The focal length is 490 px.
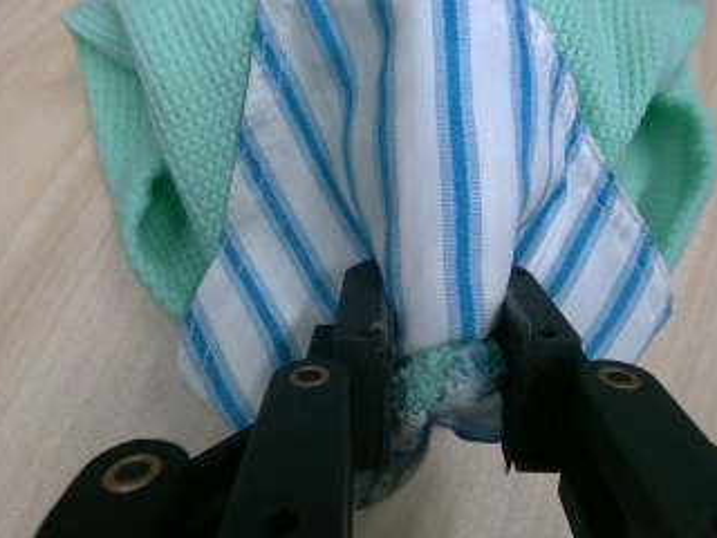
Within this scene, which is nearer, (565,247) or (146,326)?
(565,247)

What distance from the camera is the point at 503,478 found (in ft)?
0.389

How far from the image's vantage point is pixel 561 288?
9.8 cm

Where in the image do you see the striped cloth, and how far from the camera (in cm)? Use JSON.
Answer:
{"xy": [444, 169], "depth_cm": 8.1}

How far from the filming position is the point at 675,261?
135mm

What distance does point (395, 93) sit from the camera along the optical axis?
82 millimetres

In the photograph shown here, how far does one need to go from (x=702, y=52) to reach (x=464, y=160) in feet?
0.452

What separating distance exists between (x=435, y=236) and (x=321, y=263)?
0.029m

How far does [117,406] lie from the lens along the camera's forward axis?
0.384 feet

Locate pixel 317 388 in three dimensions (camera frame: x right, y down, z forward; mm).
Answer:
(-6, 17, 68)

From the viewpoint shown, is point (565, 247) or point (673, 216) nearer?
point (565, 247)

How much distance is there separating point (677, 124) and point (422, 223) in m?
0.107

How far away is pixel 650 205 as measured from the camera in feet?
0.455

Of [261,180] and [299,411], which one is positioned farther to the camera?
[261,180]

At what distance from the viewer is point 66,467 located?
113 millimetres

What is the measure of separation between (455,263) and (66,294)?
9.7 centimetres

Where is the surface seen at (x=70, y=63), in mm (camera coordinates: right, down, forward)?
(-79, -56, 139)

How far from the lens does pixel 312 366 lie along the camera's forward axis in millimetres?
73
